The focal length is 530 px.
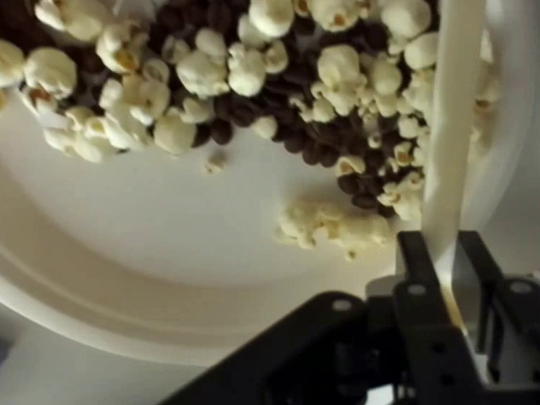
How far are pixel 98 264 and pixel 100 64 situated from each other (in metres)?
0.087

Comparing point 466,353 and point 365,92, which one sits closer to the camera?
point 466,353

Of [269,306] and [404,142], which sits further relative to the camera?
[269,306]

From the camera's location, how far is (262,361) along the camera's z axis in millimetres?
103

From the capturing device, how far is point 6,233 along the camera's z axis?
8.81 inches

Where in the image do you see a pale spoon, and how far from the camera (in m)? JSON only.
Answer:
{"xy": [454, 102], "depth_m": 0.145}

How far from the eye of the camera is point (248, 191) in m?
0.221

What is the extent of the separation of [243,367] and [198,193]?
128 millimetres

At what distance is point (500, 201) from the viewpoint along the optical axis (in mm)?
220

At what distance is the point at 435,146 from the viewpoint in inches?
5.98

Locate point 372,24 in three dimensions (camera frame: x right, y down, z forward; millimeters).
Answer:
(36, -62, 181)

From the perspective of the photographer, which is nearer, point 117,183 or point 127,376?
point 117,183

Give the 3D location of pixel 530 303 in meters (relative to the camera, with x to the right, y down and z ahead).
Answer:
(0.059, 0.023, 0.114)

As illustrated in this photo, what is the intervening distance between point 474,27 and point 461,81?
0.014 m

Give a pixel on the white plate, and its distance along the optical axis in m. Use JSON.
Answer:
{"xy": [152, 220], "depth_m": 0.228}

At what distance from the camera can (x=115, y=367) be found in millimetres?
263

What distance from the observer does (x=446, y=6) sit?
134mm

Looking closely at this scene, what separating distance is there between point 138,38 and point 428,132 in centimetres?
10.5

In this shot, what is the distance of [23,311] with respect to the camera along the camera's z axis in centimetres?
23.2
